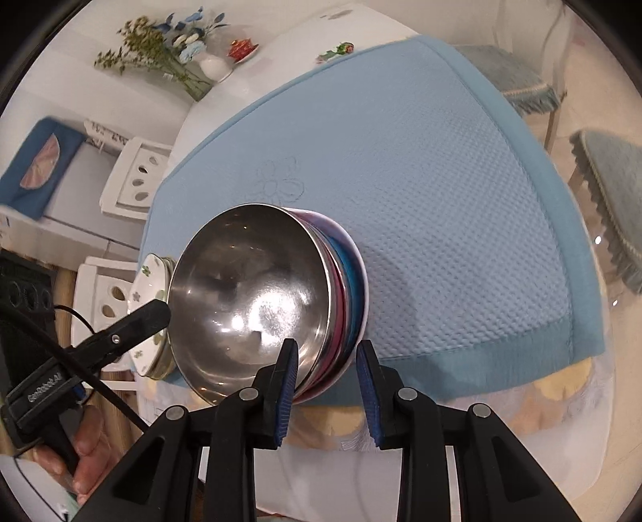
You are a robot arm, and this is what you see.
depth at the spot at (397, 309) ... 0.176 m.
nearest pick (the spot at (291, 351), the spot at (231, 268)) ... The spot at (291, 351).
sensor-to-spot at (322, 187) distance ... 0.237 m.
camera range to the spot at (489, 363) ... 0.133 m.
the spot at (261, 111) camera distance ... 0.346 m.
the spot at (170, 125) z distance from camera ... 0.687 m.
